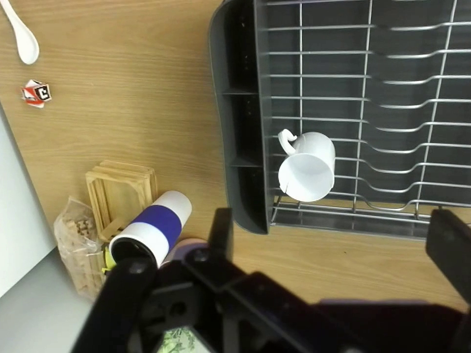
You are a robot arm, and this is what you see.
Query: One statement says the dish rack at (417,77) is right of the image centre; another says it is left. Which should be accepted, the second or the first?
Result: The first
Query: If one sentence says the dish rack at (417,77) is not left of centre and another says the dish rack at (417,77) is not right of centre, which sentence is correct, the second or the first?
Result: The first
